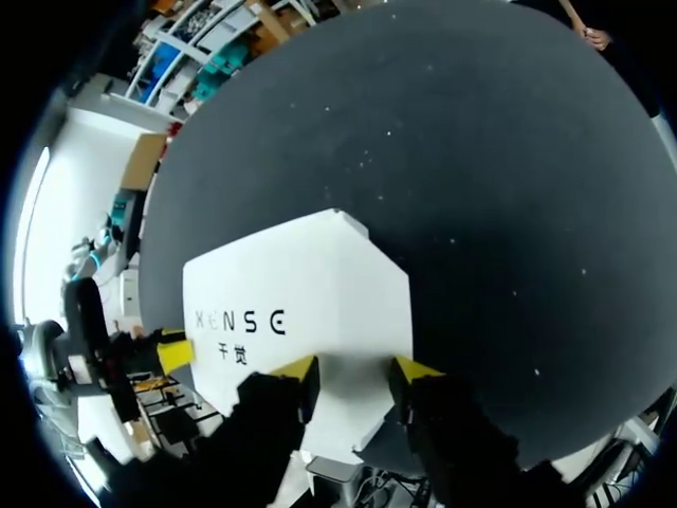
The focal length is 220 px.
pixel x=299, y=400-pixel x=440, y=229 closer to camera: Pixel x=299, y=400
d(pixel x=387, y=404, pixel x=299, y=400): 6.6 centimeters
greater camera distance (pixel x=312, y=332, pixel x=227, y=123): Pixel x=227, y=123
pixel x=480, y=330 camera distance: 11.7 centimeters
